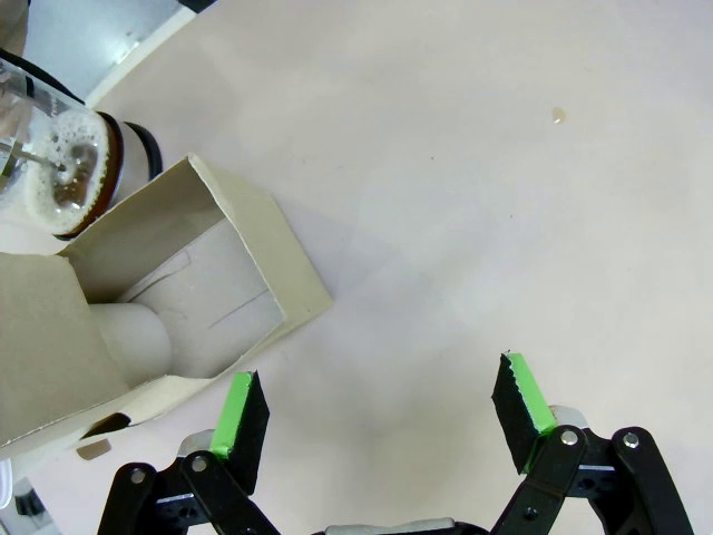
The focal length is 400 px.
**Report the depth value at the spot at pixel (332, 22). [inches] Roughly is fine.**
Close to 10 inches.

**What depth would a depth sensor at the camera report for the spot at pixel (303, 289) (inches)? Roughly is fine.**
Around 8 inches.

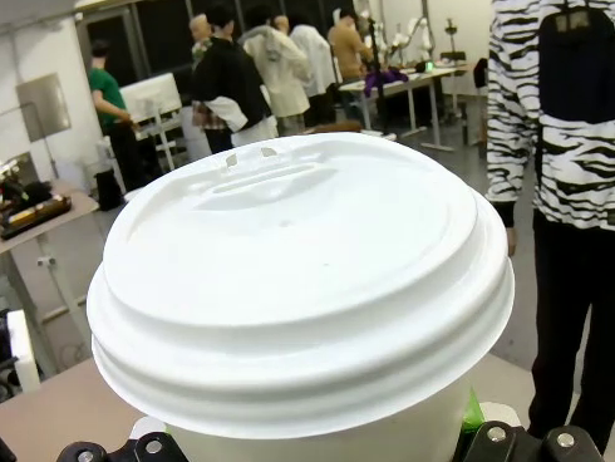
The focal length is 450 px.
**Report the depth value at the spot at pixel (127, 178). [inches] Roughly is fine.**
Close to 174 inches.

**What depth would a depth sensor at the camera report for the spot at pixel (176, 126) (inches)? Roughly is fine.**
Around 210 inches.

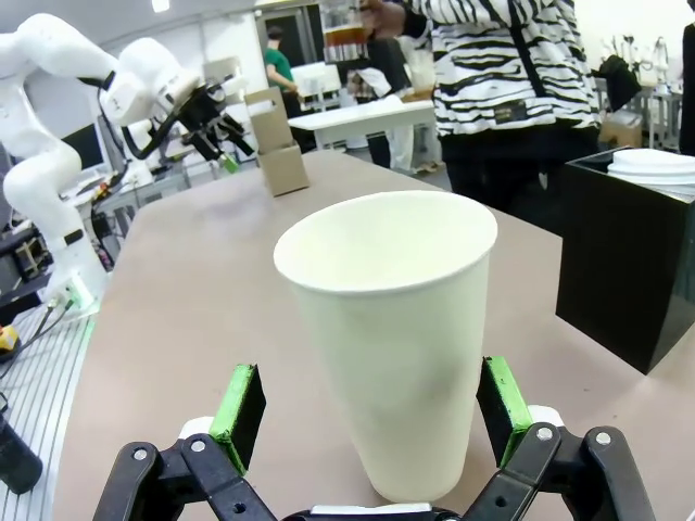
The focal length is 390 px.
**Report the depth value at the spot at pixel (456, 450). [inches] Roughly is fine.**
Close to 7 inches.

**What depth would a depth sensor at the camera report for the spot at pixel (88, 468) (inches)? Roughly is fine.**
Around 10 inches.

